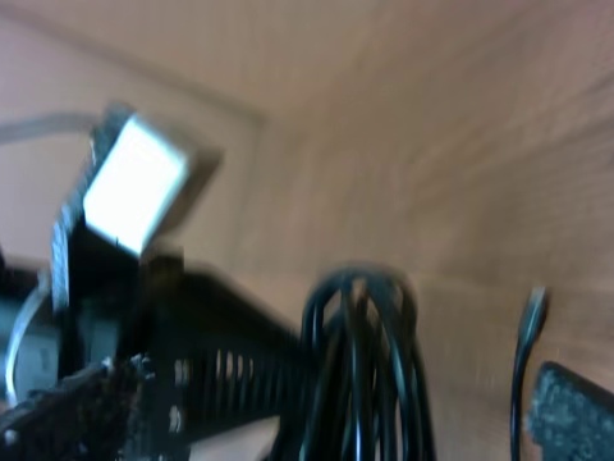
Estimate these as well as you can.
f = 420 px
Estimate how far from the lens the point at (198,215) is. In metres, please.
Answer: about 0.963 metres
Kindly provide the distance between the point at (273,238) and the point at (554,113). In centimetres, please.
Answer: about 52.8 centimetres
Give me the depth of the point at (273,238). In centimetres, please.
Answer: about 72.9 centimetres
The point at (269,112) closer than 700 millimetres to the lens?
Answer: nope
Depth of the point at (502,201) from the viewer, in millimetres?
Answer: about 279 millimetres
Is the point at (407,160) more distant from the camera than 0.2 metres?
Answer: yep
